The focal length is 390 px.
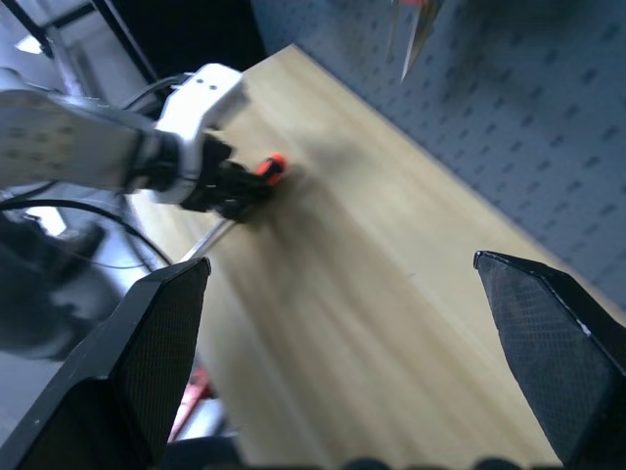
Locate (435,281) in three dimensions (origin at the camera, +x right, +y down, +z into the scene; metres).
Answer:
(0.108, 0.039, 0.326)

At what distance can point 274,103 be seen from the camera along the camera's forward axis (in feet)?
1.609

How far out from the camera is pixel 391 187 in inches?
15.12

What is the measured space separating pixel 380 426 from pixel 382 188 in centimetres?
21.6

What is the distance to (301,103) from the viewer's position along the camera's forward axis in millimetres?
479

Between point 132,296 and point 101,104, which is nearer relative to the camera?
point 132,296

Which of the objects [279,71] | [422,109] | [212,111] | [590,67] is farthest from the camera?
[279,71]

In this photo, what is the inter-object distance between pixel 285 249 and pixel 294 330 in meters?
0.081

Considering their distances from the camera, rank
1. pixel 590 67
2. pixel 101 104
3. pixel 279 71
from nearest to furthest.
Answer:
pixel 590 67
pixel 101 104
pixel 279 71

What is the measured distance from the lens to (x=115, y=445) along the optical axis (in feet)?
0.215

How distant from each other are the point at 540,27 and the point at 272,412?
1.025 ft

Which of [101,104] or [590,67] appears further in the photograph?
[101,104]

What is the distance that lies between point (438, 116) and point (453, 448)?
0.874 ft

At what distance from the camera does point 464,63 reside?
277mm

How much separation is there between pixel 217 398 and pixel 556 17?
1.130 ft

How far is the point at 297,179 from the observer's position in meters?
0.416

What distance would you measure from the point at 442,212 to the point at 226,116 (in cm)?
21.2

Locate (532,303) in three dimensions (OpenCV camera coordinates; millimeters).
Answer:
(46, 14, 79)

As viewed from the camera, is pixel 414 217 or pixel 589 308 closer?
pixel 589 308

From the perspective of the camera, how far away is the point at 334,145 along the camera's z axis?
43.1 centimetres

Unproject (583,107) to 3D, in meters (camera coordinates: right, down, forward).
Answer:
(0.156, -0.073, 0.215)

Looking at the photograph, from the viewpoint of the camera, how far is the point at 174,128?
306mm

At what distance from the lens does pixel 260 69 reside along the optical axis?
536mm
